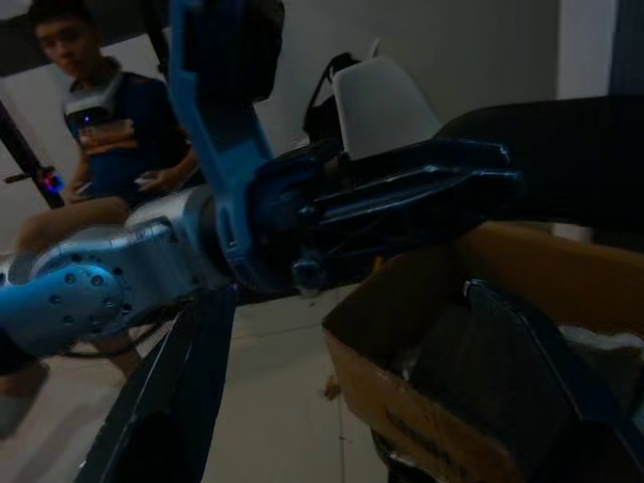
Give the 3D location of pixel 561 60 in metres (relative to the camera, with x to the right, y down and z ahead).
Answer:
(0.430, -0.308, 0.722)

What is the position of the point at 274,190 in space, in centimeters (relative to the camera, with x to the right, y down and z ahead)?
(-1.8, -1.7, 16.0)

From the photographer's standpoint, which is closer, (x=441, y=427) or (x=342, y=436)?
(x=441, y=427)

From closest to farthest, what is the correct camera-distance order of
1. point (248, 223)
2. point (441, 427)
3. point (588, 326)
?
point (248, 223), point (441, 427), point (588, 326)

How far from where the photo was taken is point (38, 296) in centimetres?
20.4

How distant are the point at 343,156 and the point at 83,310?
156 mm

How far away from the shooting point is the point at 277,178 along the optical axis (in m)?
0.16

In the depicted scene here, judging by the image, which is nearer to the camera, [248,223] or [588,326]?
[248,223]

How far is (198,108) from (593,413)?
149 mm

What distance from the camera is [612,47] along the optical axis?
611mm

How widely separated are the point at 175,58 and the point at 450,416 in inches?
14.52

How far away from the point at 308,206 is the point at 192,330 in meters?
0.07

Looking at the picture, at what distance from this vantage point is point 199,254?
0.20m

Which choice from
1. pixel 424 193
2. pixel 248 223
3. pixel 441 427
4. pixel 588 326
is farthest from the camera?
pixel 588 326

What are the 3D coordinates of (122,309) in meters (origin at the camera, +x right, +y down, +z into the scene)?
(-0.104, 0.039, 0.216)

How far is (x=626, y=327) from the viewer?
0.53 metres

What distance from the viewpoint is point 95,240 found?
206 mm

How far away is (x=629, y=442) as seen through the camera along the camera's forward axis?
2.45 inches

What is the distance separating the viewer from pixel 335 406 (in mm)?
973

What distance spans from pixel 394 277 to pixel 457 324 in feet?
0.42

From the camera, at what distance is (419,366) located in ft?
1.72

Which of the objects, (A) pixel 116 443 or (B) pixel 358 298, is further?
(B) pixel 358 298
